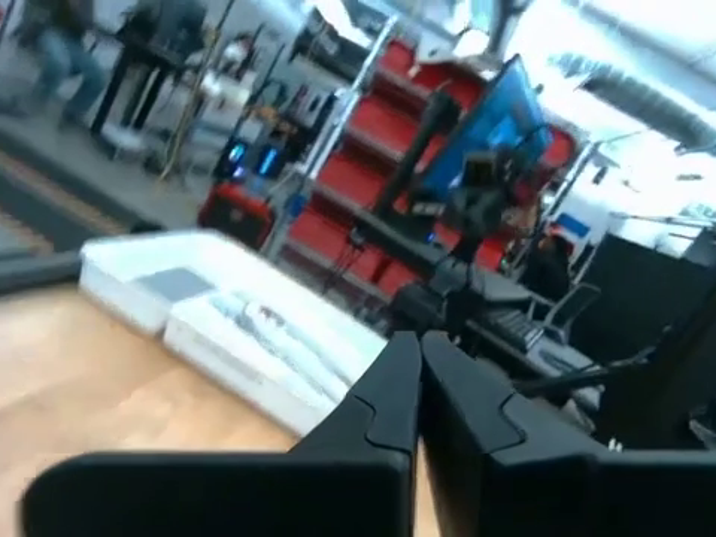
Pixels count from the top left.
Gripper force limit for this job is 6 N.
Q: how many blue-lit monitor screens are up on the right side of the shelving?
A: There is one monitor with a blue-lit screen there.
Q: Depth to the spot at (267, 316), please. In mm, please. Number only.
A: 633
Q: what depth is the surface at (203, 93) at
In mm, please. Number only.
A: 4884
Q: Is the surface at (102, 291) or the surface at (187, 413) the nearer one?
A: surface at (187, 413)
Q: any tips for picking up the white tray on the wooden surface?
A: Grip it by the rim and keep it level so whatever is inside doesn't slide out.
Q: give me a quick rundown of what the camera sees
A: It's a blurry, tilted view of a workshop or lab, with dark gripper jaws at the bottom over a light wood surface. A shallow white container sits on the wood, and behind it are red shelves or bins, a monitor and assorted equipment. Someone's legs are partly visible at the upper left.
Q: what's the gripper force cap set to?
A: 6 N
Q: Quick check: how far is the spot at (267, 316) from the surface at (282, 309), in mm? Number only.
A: 90
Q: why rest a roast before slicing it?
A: Resting lets the juices settle back into the meat so less runs out when you cut it.
